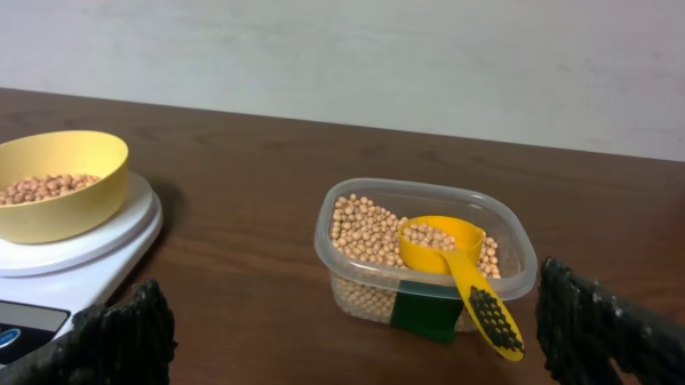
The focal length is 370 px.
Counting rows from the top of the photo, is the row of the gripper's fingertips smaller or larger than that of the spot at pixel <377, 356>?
The row number is smaller for the gripper's fingertips.

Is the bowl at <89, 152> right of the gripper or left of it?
Left, as far as I can tell.

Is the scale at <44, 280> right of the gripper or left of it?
Left, as far as I can tell.

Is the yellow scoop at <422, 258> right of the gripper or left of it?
Right, as far as I can tell.

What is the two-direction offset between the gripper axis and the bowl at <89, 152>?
The gripper should go 9.3 inches left and 2.0 inches down.

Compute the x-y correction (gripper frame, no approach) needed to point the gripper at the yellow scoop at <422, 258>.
It's 2.3 inches right and 3.7 inches down.

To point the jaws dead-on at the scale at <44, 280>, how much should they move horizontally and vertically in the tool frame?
It's 8.7 inches left and 4.4 inches down.

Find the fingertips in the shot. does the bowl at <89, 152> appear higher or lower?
The bowl at <89, 152> is higher in the shot.

